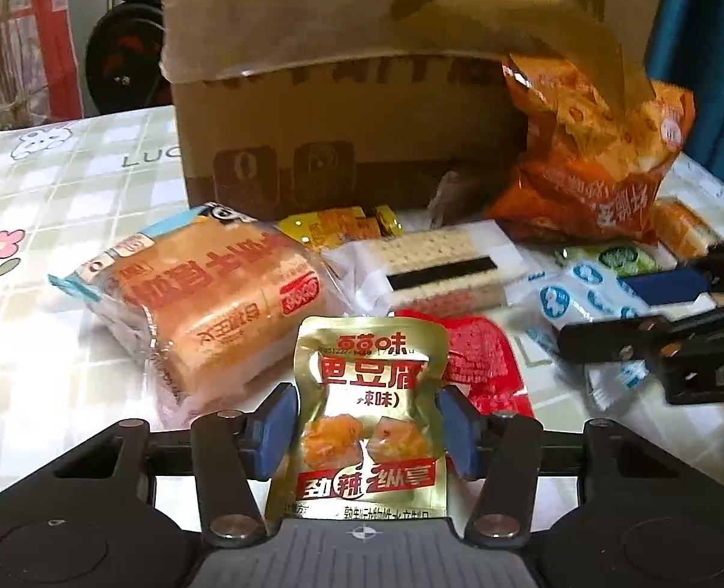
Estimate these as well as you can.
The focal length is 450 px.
does the taped cardboard box at (x=351, y=63) sit further than 10 cm away from the lens
True or false?
Answer: True.
What depth does the camera see the gold pouch at (x=369, y=410) at? Answer in cm. Number only.
Answer: 14.4
So is the surface at (x=458, y=214) further from the camera than 40 cm, would you say? True or false?
Answer: False.
